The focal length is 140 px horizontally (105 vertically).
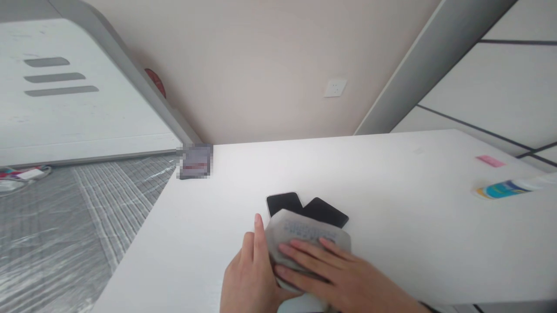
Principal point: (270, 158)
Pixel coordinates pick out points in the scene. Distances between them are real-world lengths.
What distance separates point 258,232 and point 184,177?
0.30m

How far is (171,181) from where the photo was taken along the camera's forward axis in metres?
0.36

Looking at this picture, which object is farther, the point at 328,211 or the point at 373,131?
the point at 373,131

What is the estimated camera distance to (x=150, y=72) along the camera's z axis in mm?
501

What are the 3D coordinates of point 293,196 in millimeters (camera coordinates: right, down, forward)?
(50, 108, 294)

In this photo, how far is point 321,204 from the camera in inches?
10.78

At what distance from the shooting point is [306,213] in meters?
0.26

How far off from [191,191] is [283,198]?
0.22 metres

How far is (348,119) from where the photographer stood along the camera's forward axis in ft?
2.62

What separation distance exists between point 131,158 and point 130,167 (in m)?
0.09

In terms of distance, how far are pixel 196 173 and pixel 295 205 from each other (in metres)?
0.29

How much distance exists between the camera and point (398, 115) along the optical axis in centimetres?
66.1

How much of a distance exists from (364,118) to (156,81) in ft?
3.49

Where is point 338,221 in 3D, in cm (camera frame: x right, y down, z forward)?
(12.3, 14.8, 24.6)

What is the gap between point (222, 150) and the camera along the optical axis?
0.45m

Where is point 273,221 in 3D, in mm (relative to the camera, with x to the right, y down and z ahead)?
(7, 150, 250)

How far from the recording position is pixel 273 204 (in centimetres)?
28.4

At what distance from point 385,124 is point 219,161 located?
86.2 centimetres

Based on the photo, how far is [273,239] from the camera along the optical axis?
22.6 centimetres
